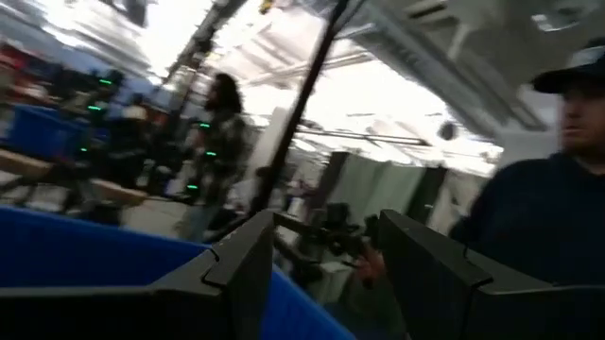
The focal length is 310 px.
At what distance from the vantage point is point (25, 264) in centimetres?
44.0

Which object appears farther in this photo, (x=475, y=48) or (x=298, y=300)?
(x=475, y=48)

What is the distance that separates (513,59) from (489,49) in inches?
12.60

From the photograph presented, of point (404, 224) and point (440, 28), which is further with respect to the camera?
point (440, 28)

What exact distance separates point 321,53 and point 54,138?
6.663 feet

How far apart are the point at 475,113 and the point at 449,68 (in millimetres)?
897

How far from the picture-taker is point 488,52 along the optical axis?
2607mm

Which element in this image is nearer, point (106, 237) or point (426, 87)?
point (106, 237)

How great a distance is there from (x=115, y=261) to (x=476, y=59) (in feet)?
9.935

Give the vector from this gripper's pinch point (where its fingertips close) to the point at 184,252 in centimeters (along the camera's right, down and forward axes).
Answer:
(-23.2, 12.9, 45.6)

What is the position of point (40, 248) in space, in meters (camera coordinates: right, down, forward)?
(-0.391, 0.113, 0.448)

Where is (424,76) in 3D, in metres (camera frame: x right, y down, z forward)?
(1.335, -1.074, 3.386)

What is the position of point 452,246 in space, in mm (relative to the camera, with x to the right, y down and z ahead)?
(36, 18, 75)

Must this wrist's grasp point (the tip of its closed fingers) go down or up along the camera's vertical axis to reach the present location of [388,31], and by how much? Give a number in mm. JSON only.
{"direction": "up", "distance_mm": 1393}

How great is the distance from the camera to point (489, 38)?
2.524 metres

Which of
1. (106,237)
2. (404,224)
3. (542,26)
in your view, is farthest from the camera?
(542,26)

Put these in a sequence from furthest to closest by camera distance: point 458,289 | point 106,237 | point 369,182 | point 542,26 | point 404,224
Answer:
1. point 369,182
2. point 542,26
3. point 106,237
4. point 404,224
5. point 458,289

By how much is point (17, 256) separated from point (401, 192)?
257.1 centimetres

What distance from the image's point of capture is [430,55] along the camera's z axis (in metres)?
3.058

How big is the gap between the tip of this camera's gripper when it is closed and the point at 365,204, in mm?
2899

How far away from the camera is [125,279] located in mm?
515

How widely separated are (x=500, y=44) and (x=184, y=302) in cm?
325.2

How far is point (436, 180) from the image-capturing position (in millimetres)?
2454

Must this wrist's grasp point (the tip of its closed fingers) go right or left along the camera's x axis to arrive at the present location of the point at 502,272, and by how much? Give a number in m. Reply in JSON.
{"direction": "right", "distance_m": 0.031}

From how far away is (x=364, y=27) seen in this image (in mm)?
3005

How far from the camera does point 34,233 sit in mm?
443

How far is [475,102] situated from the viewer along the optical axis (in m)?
3.540
